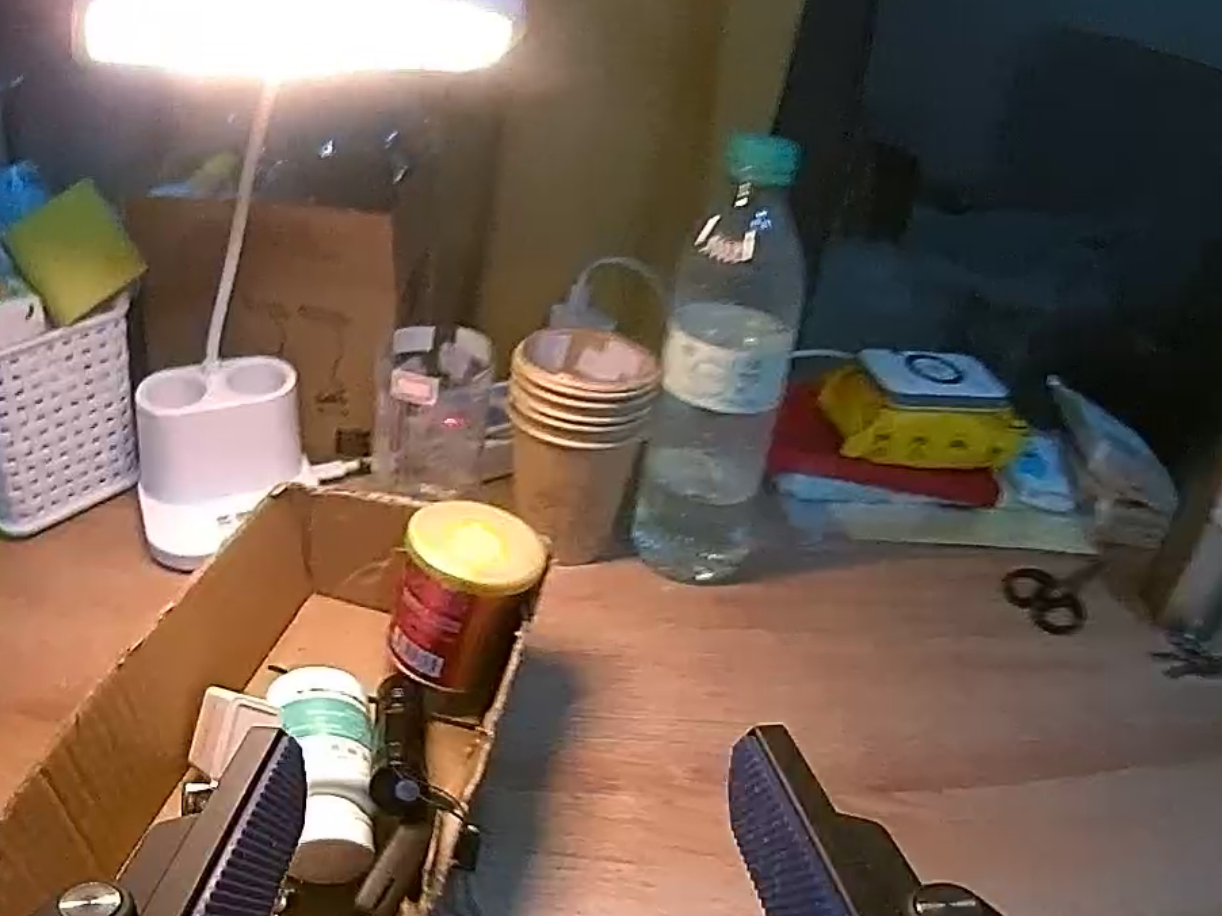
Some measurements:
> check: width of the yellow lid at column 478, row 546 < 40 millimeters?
No.
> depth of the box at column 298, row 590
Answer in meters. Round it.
0.39 meters.
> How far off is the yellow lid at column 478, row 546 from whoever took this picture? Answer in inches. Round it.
13 inches.
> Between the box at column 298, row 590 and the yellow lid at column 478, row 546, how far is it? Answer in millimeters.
111 millimeters.
